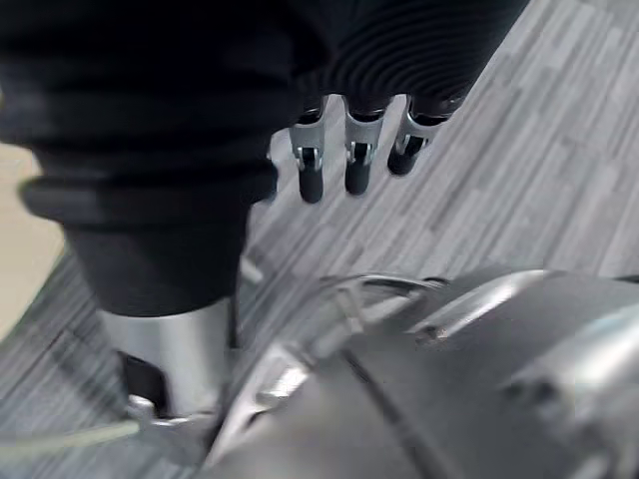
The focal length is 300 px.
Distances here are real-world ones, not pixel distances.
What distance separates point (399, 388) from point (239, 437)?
0.268 ft

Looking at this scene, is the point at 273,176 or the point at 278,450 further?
the point at 278,450

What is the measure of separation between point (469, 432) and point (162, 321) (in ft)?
0.433

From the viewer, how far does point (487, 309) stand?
18.4 centimetres

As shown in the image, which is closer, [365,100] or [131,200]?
[131,200]

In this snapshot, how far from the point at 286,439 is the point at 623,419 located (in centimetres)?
15.5

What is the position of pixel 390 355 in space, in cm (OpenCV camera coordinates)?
(4.4, 5.9, 16.6)

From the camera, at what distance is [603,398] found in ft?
0.453

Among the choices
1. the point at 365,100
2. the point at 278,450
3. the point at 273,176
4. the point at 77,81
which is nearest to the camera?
the point at 77,81

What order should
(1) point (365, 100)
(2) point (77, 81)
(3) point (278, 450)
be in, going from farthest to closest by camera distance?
(3) point (278, 450)
(1) point (365, 100)
(2) point (77, 81)

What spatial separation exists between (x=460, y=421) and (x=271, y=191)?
133 mm

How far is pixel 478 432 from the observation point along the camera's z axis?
12.8 centimetres

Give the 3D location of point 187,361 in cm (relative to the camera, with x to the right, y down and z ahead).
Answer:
(-3.7, 3.4, 9.1)

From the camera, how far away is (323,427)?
137mm

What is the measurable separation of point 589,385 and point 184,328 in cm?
18.5

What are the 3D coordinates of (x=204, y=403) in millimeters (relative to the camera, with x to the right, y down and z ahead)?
(-38, 55, 107)

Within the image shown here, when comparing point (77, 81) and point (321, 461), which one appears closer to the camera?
point (77, 81)

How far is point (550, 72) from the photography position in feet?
2.482

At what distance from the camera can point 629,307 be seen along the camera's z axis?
164 millimetres

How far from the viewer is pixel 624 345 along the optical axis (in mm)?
151

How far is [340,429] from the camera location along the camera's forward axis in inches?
5.31

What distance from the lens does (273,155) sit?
2.397 ft

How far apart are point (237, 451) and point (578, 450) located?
0.482 feet
